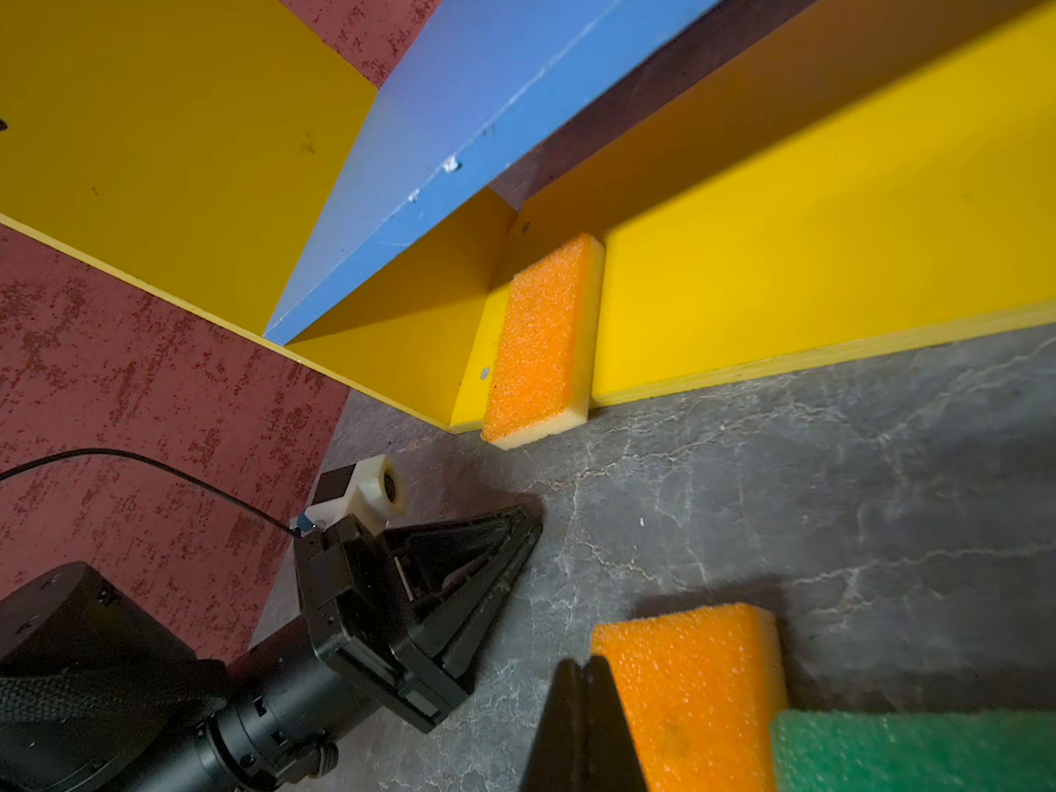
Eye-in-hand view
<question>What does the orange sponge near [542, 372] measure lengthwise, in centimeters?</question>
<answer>Somewhere around 11.9 cm.</answer>
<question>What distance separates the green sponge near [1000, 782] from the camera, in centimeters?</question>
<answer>10.7 cm.</answer>
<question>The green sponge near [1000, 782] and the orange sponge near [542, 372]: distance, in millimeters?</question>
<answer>219 mm or so.</answer>
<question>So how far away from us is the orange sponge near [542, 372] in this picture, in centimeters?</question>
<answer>The camera is 27.0 cm from the orange sponge near [542, 372].</answer>
